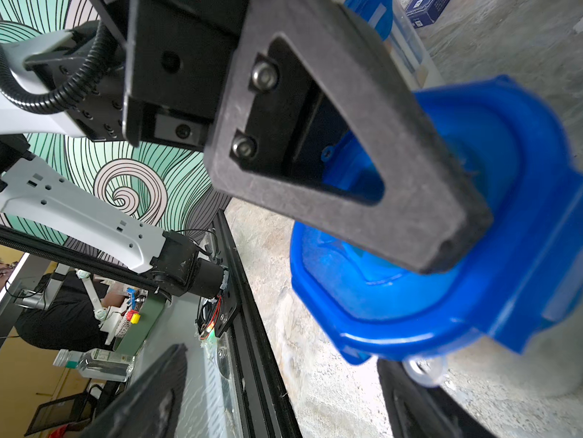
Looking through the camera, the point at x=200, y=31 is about 7.8cm away.
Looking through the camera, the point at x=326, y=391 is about 23.0cm away.
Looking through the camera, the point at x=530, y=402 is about 14.2cm away.
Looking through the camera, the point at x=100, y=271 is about 64.0cm away.
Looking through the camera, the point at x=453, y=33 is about 30.3cm away.
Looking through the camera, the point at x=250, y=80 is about 7.6cm away.
